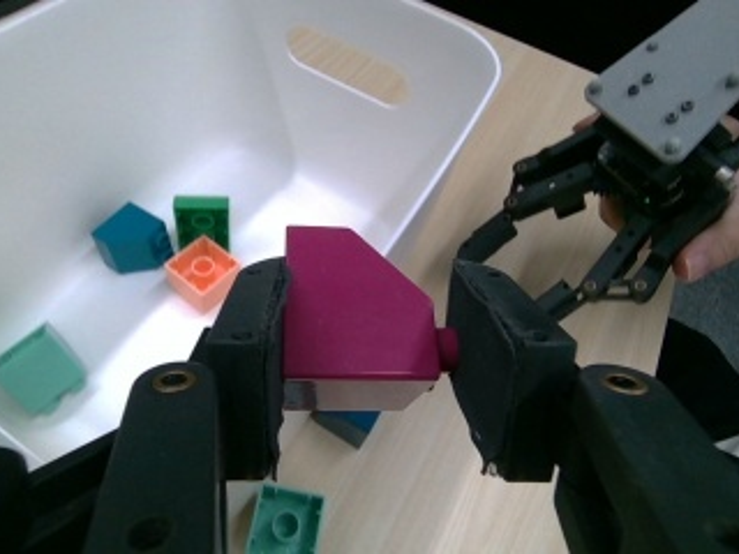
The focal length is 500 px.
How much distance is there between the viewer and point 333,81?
1.009 feet

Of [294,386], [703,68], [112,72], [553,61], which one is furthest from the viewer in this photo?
[553,61]

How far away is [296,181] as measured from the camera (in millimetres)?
366

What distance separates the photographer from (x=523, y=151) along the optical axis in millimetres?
443

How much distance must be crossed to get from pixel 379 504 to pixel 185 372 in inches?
8.74

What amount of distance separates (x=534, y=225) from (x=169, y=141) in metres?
0.271

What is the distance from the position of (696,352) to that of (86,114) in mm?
470

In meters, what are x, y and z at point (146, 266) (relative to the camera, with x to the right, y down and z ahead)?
(-0.138, -0.006, 0.300)

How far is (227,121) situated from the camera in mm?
346

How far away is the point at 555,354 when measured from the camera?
0.073m

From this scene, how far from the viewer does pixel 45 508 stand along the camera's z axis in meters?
0.058

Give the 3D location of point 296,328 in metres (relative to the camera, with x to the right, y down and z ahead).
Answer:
(-0.014, 0.010, 0.096)

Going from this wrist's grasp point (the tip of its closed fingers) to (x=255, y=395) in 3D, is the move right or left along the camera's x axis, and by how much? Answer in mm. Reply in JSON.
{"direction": "left", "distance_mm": 17}

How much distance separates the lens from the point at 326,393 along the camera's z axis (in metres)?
0.097

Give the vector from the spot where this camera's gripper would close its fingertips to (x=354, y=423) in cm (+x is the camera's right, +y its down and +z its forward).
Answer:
(-0.8, 6.6, 13.8)

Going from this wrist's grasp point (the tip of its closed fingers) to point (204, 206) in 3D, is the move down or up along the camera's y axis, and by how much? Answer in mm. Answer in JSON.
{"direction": "up", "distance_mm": 48}

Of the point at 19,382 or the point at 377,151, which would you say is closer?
the point at 19,382

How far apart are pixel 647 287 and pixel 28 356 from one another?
31.0cm

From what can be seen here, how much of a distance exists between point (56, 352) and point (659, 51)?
321 mm

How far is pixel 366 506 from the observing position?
0.259m

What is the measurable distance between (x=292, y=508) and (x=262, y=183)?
0.221 metres

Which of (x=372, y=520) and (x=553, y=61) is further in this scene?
(x=553, y=61)

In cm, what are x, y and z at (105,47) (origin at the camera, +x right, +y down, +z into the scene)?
(-13.2, -11.5, 23.9)

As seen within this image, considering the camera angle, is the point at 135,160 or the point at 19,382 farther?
the point at 135,160

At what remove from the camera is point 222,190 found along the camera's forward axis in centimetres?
34.9

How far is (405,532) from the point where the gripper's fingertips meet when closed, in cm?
18.8

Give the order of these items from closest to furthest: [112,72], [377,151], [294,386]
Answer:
[294,386] < [112,72] < [377,151]
